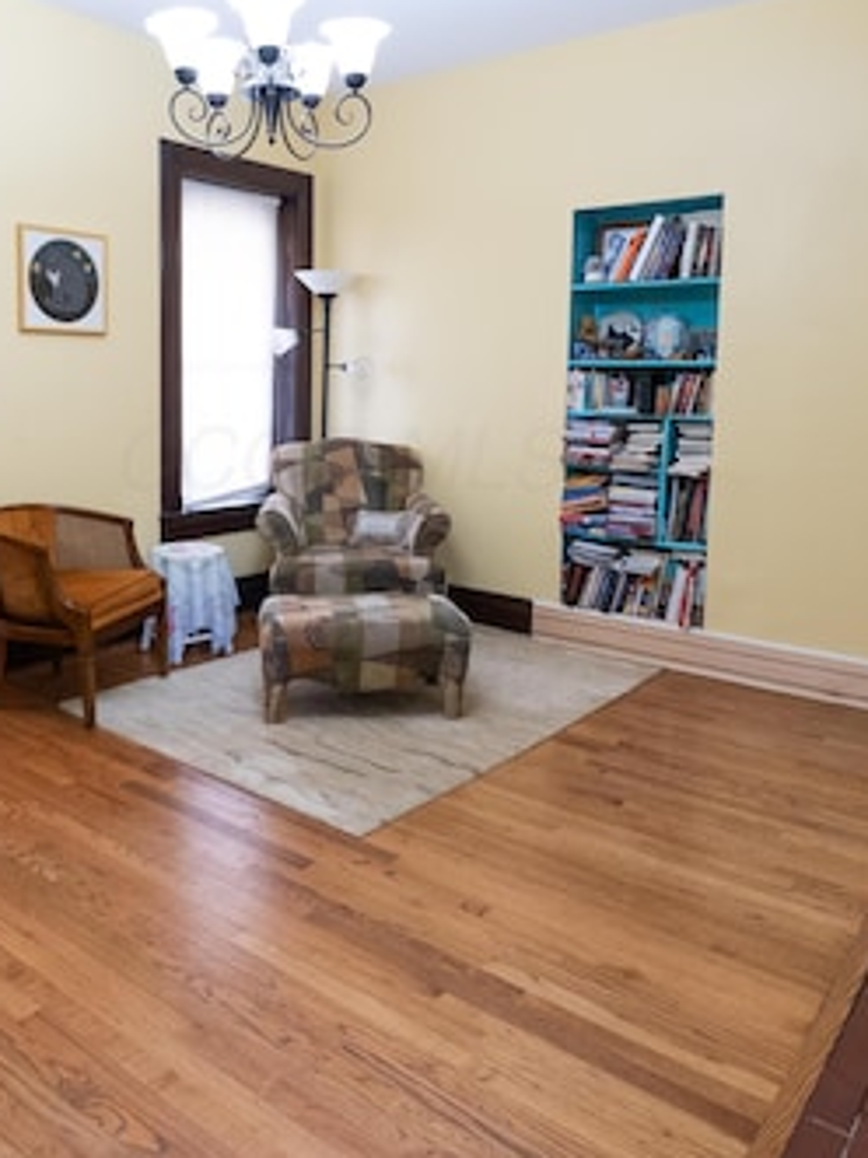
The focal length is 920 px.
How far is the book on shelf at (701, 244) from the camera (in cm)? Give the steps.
Opposite edges: (704, 210), (699, 278)
Actual span ≈ 28.9 cm
Span in the image = √((704 − 699)² + (278 − 210)²) = 68 px
Depth = focal length × actual span ÷ span in the image = 920 × 28.9 ÷ 68 = 391.0 cm
